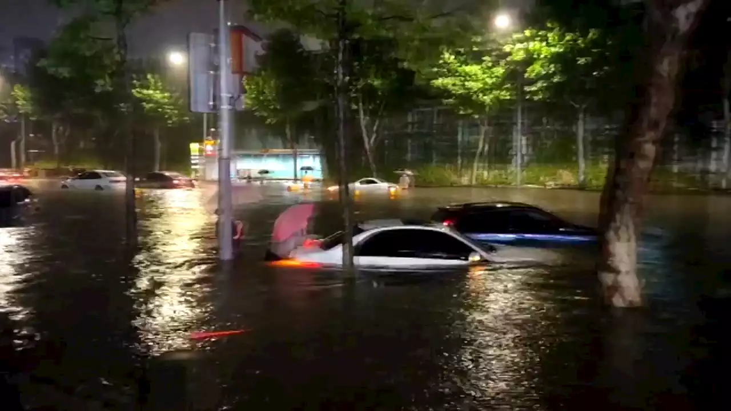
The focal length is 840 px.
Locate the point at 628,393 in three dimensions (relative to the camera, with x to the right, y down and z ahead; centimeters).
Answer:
(230, 165, 732)

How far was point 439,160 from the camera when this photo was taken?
55.1 metres

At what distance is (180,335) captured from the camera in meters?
9.64

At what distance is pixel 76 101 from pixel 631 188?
2239 inches

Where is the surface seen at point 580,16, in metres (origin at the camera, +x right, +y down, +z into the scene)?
(10.17, -8.96, 39.59)

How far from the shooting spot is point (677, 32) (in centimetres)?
1015

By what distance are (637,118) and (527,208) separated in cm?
704

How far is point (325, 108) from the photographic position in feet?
171

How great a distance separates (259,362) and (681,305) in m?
6.34

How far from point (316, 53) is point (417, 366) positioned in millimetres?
34806

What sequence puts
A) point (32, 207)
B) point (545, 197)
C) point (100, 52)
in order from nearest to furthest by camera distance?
1. point (100, 52)
2. point (32, 207)
3. point (545, 197)

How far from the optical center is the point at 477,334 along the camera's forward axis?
9672 millimetres

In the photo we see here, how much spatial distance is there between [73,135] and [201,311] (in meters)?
61.0

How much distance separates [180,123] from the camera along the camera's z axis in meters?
62.8

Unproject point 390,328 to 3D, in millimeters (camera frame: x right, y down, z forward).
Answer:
(298, 1474, 10023)

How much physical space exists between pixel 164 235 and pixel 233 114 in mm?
6258

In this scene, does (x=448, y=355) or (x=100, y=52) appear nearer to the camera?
(x=448, y=355)

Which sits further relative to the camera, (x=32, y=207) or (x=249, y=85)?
(x=249, y=85)

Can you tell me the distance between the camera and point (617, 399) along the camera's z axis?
7172 mm

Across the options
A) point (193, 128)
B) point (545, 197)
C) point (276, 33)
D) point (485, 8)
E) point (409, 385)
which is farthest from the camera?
point (193, 128)

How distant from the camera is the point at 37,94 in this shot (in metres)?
61.6

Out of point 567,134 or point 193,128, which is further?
point 193,128

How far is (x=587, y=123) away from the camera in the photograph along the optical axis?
4819 centimetres
